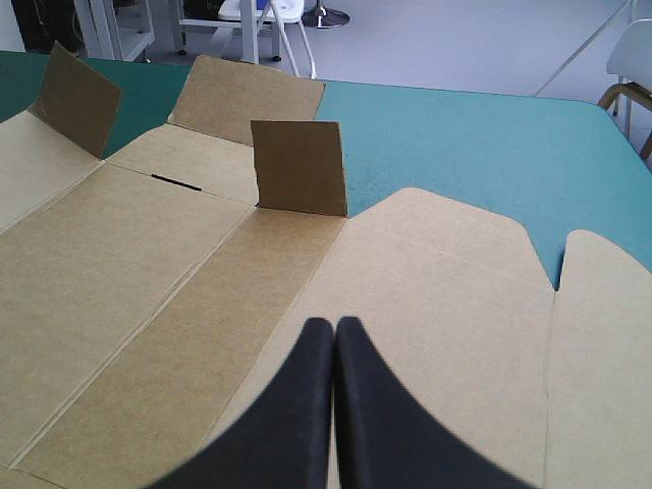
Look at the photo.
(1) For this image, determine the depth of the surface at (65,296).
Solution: Approx. 38.3 centimetres.
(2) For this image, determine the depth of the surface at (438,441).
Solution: Approx. 7.1 centimetres.
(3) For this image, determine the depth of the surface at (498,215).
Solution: Approx. 49.7 centimetres.
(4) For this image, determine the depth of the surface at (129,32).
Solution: Approx. 274.8 centimetres.
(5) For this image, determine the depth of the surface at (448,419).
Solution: Approx. 32.1 centimetres.
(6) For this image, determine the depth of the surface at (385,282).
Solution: Approx. 41.5 centimetres.
